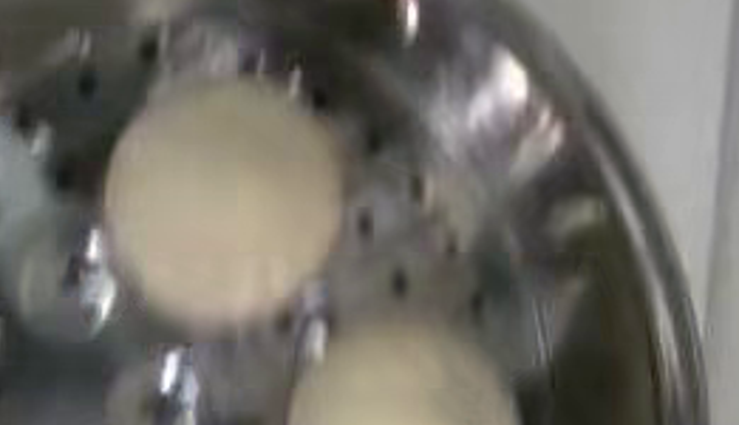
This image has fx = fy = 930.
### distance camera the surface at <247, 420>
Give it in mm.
298 mm

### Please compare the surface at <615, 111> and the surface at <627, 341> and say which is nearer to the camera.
the surface at <627, 341>

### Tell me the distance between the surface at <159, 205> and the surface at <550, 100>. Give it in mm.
121 mm

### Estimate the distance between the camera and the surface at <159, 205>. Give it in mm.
274 mm

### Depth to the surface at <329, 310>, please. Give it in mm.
310 mm

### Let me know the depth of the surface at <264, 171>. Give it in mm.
280 mm

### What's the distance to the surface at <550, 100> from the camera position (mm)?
286 mm

